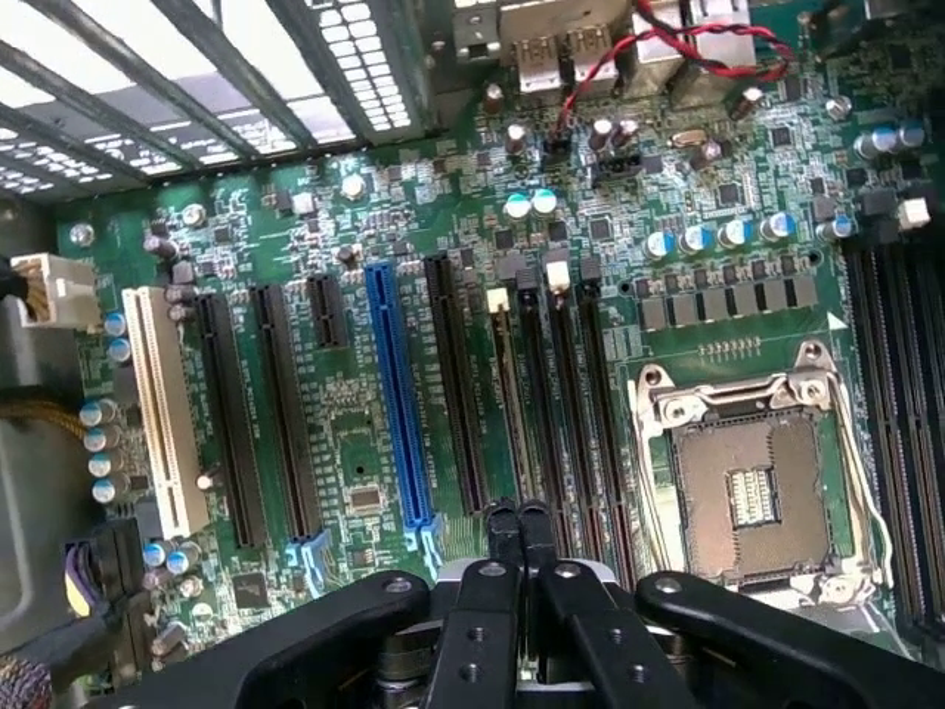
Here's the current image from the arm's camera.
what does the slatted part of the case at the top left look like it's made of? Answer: metal
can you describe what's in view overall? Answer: a black gripper is held over a green circuit board inside a metal computer case. the board has a row of long slots in white, black and blue, plus an empty processor socket on the right. a twisted red and black wire runs near the ports at the top.
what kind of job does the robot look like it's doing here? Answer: working on a computer's insides
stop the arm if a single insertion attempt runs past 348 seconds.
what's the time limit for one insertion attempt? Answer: 348 seconds
gripper aperture needed for the bare CPU socket near <746, 495> in mm? Answer: 47 mm
